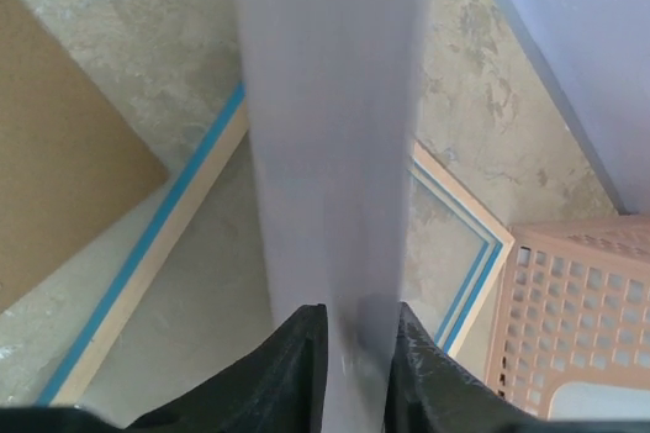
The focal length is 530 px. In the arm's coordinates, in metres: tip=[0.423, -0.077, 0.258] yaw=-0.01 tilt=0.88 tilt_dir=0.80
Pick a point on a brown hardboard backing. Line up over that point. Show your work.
Brown hardboard backing: pixel (3, 165)
Going straight down, the gripper lands at: (119, 192)
Error right in the picture ~ -0.057 m
Error up in the picture ~ 0.021 m
Picture right, in the arm's axes = (cos(yaw), sin(yaw)) = (cos(-0.01), sin(-0.01)) = (1.000, -0.010)
Picture up, in the arm's axes = (-sin(yaw), cos(yaw)) = (0.010, 1.000)
Move = error right * picture right + error up * picture up = -0.057 * (1.000, -0.010) + 0.021 * (0.010, 1.000) = (-0.057, 0.022) m
New position = tip + move = (0.423, -0.077) + (-0.057, 0.022) = (0.366, -0.055) m
Distance to move = sqrt((-0.057)**2 + 0.022**2) = 0.061 m
Lined up already (within 0.02 m)? 0.061 >= 0.02, so no
